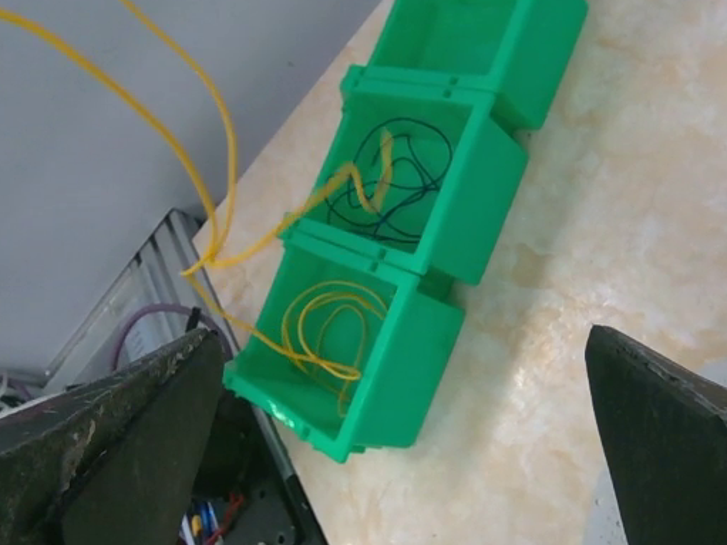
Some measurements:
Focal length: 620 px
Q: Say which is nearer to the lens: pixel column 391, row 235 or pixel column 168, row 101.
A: pixel column 391, row 235
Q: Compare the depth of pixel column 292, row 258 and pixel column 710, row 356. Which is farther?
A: pixel column 292, row 258
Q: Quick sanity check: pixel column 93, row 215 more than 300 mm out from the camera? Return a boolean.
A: True
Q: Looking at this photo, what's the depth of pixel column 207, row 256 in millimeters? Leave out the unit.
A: 640
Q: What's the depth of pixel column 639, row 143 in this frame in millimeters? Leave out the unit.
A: 381
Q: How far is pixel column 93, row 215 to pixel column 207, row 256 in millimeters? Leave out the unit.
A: 144
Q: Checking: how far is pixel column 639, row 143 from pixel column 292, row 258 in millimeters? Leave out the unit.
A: 272
